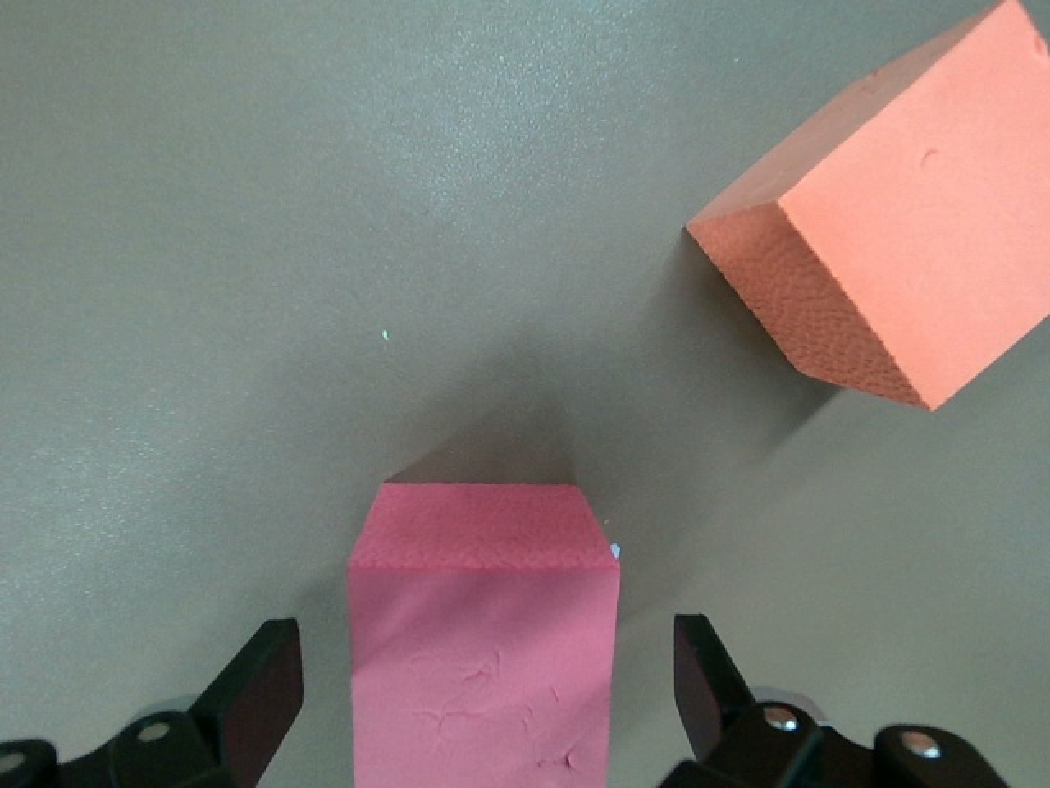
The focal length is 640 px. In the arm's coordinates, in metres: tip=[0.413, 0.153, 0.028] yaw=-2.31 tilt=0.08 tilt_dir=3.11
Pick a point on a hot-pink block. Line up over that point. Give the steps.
Hot-pink block: at (483, 586)
Spot straight below the gripper: (487, 627)
Error right in the image ≈ 0.000 m
Error up in the image ≈ 0.025 m
Image right, in the arm's axes = (cos(yaw), sin(yaw)) = (cos(-2.31), sin(-2.31)) = (-0.674, -0.739)
Image up, in the arm's axes = (-sin(yaw), cos(yaw)) = (0.739, -0.674)
Move = error right × image right + error up × image up = 0.000 × (-0.674, -0.739) + 0.025 × (0.739, -0.674) = (0.018, -0.017) m
Goal = tip + move = (0.413, 0.153) + (0.018, -0.017) = (0.431, 0.136) m
Length of the move = √(0.018² + (-0.017)²) = 0.025 m
Lined up before the move (within 0.02 m)? 0.025 ≥ 0.02, so no
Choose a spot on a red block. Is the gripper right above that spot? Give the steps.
Red block: at (883, 242)
Spot straight below the gripper: (487, 627)
Error right in the image ≈ 0.083 m
Error up in the image ≈ 0.096 m
Image right, in the arm's axes = (cos(yaw), sin(yaw)) = (cos(-2.31), sin(-2.31)) = (-0.674, -0.739)
Image up, in the arm's axes = (-sin(yaw), cos(yaw)) = (0.739, -0.674)
Move = error right × image right + error up × image up = 0.083 × (-0.674, -0.739) + 0.096 × (0.739, -0.674) = (0.015, -0.126) m
Goal = tip + move = (0.413, 0.153) + (0.015, -0.126) = (0.428, 0.027) m
Length of the move = √(0.015² + (-0.126)²) = 0.127 m
Lined up (within 0.02 m)? 0.127 ≥ 0.02, so no
